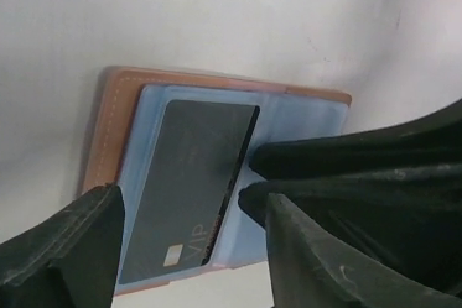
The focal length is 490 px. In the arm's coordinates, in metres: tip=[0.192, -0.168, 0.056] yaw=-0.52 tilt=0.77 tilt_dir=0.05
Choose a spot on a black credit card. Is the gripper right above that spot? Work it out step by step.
Black credit card: at (206, 135)
Where the gripper would land: (105, 135)
Offset right in the picture: about 0.046 m
Offset up in the picture: about -0.014 m
Picture right, in the arm's axes = (cos(yaw), sin(yaw)) = (cos(-0.52), sin(-0.52)) = (0.868, -0.497)
Picture up, in the arm's axes = (-sin(yaw), cos(yaw)) = (0.497, 0.868)
Move = offset right * picture right + offset up * picture up = 0.046 * (0.868, -0.497) + (-0.014) * (0.497, 0.868) = (0.033, -0.035) m
New position = tip + move = (0.192, -0.168) + (0.033, -0.035) = (0.225, -0.203) m
Distance to move = sqrt(0.033^2 + (-0.035)^2) = 0.048 m
Lined up (within 0.02 m)? 0.048 >= 0.02, so no
